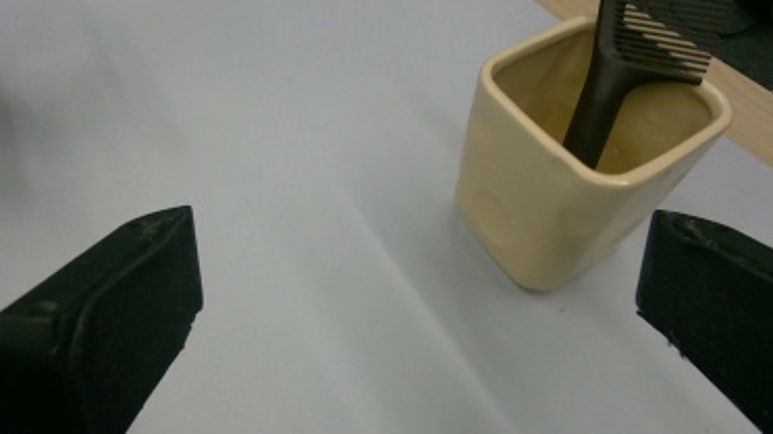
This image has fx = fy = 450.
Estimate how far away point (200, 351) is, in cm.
23.8
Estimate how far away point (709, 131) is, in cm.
17.0
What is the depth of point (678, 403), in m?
0.218
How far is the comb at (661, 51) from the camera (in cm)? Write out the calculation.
Real size ≈ 4.7 cm
Edge pixels: (596, 25), (704, 69)
Size in pixels = √((704 - 596)² + (69 - 25)²) = 117 px
Distance = focal length · real size / size in pixels = 450 · 4.7 / 117 = 18.1 cm
